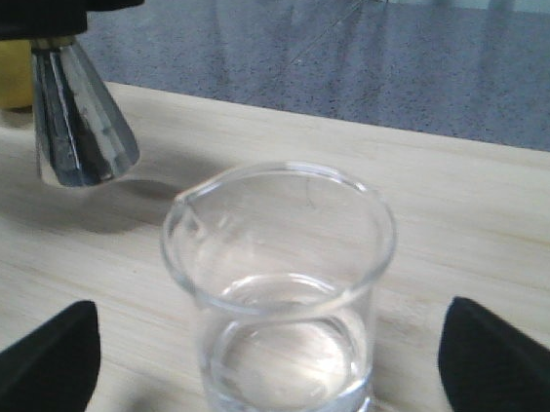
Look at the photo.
the spot at (314,100) camera depth	13.1in
the spot at (321,346) camera depth	5.6in
the spot at (130,384) camera depth	5.4in
the spot at (103,162) camera depth	7.4in
the spot at (316,331) camera depth	5.8in
the spot at (373,275) camera depth	6.6in
camera depth of the spot at (485,254)	6.8in
distance from the spot at (314,100) to the spot at (130,384)	9.5in
